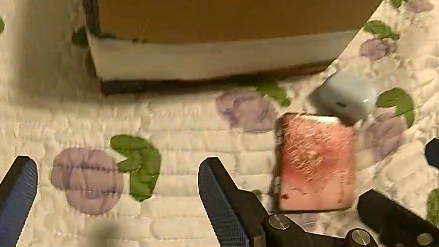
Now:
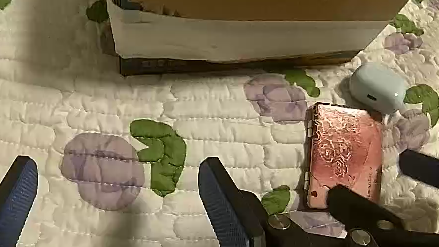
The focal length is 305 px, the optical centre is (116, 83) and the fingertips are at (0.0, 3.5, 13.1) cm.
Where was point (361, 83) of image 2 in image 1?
[331, 91]
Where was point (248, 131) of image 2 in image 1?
[219, 142]
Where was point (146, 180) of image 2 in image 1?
[125, 188]
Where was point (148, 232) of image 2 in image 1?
[128, 234]
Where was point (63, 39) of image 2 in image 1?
[51, 63]
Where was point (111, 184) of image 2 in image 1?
[95, 192]
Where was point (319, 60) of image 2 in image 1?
[292, 71]
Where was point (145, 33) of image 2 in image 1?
[120, 58]
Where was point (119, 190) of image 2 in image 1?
[101, 197]
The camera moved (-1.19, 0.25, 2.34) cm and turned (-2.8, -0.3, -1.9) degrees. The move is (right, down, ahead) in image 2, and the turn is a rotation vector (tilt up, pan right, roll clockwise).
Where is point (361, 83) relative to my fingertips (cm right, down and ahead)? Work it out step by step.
Same point in image 1: (331, 91)
Lens distortion: too large to triangulate
Depth by eye: about 16.6 cm
Right of the camera: about 17.6 cm
Down from the camera: about 0.0 cm
Offset = (right, down, depth) - fingertips = (17.6, 0.0, 16.6) - (0.0, 3.5, 13.1) = (17.6, -3.5, 3.5) cm
Would closing now pinch that exact spot? no
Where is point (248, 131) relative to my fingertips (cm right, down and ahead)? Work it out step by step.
Same point in image 1: (219, 142)
Lens distortion: too large to triangulate
Depth by eye: about 17.5 cm
Right of the camera: about 8.2 cm
Down from the camera: about 3.0 cm
Offset = (right, down, depth) - fingertips = (8.2, 3.0, 17.5) - (0.0, 3.5, 13.1) = (8.2, -0.5, 4.4) cm
Would closing now pinch that exact spot? no
